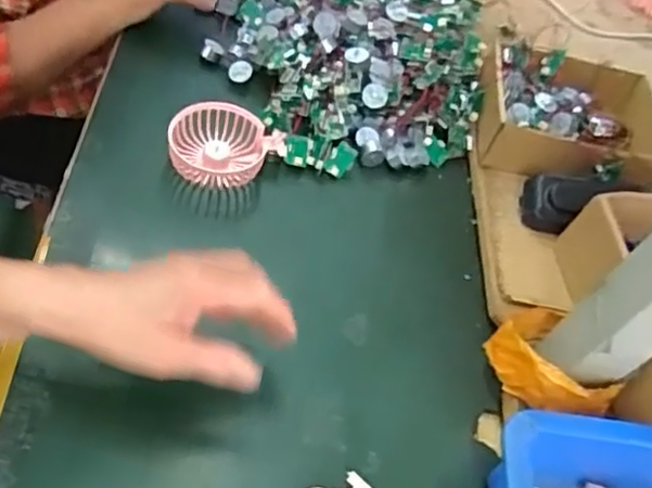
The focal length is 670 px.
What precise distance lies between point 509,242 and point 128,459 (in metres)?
0.366

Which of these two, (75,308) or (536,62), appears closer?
(75,308)

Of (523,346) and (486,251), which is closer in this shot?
(523,346)

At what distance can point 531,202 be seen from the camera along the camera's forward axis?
60.9 centimetres

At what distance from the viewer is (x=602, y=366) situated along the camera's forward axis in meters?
0.477

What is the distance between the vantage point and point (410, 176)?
2.161ft

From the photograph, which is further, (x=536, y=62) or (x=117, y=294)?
(x=536, y=62)

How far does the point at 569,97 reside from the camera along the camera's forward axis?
0.676 metres

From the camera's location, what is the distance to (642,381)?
1.567 ft

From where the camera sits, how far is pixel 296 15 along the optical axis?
707 mm

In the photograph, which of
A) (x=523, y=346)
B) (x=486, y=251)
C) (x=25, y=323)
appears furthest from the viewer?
(x=486, y=251)

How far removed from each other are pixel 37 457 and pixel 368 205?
0.359 metres

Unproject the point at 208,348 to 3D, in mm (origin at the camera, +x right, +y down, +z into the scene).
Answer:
(-73, 65, 410)

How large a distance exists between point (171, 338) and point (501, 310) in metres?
0.287

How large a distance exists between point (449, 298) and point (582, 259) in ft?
0.402

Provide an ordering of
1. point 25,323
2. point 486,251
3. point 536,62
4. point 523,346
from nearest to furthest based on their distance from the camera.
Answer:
point 25,323 → point 523,346 → point 486,251 → point 536,62

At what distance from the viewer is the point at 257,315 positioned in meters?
0.422

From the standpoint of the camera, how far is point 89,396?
1.535 ft

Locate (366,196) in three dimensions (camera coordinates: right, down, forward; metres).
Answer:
(0.036, -0.044, 0.641)

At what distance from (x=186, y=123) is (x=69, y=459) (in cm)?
31.7

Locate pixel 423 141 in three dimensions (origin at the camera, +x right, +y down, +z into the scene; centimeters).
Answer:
(9.3, -10.0, 66.9)

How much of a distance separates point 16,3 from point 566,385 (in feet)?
2.152

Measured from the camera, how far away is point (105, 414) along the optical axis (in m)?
0.461
